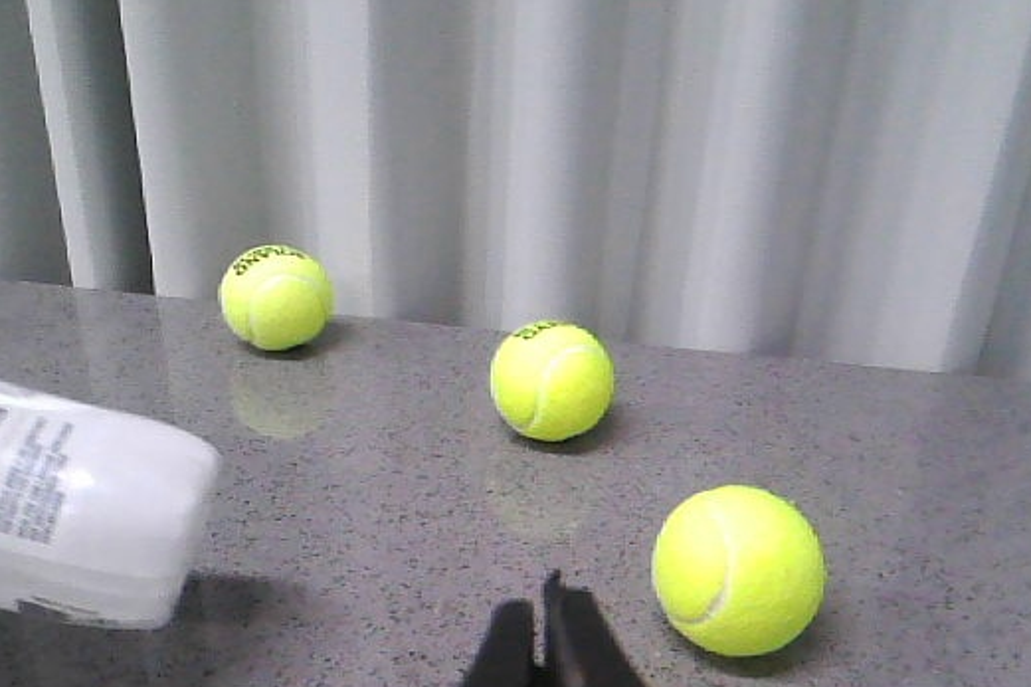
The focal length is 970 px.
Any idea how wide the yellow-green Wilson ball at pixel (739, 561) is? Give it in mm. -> 64 mm
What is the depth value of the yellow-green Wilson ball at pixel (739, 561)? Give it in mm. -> 364 mm
